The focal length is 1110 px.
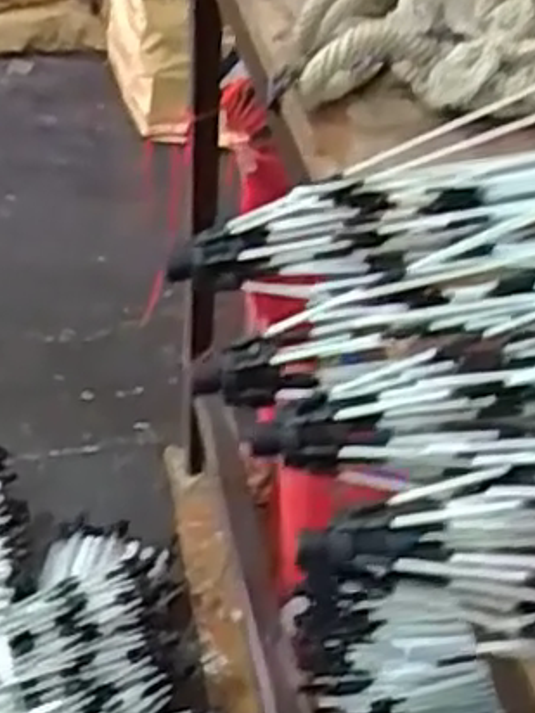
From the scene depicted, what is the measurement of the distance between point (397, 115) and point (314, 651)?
1.465 ft

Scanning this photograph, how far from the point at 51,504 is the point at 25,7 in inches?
44.47

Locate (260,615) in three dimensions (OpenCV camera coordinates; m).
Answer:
(-0.006, 0.244, 1.066)

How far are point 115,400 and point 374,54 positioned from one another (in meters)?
0.925

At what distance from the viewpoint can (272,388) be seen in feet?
1.454

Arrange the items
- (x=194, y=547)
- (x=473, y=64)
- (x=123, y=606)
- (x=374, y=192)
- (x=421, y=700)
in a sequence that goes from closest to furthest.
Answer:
1. (x=374, y=192)
2. (x=473, y=64)
3. (x=421, y=700)
4. (x=123, y=606)
5. (x=194, y=547)

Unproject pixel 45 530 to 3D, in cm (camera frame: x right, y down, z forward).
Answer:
(-26.3, 20.7, 135.9)

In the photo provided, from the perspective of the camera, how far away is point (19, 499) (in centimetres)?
138.5

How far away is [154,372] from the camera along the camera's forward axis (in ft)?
5.043

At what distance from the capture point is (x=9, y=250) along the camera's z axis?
1799mm

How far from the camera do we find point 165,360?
156.7 centimetres

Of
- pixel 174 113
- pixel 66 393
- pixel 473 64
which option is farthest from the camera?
pixel 174 113

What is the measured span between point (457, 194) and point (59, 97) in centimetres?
172.0

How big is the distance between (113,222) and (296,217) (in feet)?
4.652

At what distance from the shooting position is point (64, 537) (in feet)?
4.139

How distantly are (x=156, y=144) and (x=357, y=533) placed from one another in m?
1.679

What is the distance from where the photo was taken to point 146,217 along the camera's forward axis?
74.29 inches

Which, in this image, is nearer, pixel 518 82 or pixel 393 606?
pixel 518 82

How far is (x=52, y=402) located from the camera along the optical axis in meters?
1.507

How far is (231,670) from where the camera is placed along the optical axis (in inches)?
47.33

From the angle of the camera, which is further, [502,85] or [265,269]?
[502,85]

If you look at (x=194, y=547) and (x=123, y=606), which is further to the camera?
(x=194, y=547)

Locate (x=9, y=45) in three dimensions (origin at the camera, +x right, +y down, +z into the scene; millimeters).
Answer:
(-495, -599, 2157)
